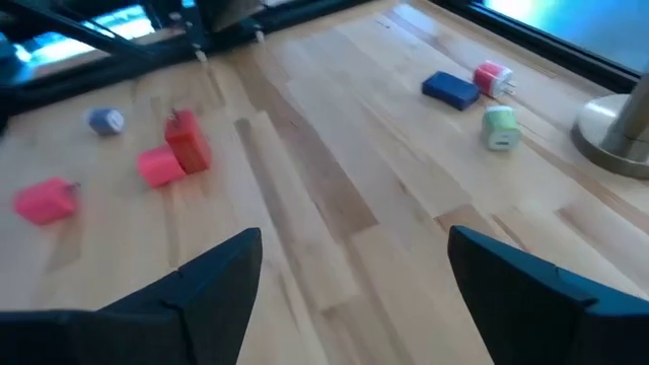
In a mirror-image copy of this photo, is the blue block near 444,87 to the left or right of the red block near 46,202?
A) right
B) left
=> B) left
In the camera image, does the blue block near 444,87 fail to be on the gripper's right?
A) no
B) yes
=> A) no
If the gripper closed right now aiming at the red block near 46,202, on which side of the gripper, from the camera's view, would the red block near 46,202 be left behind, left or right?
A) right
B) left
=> B) left
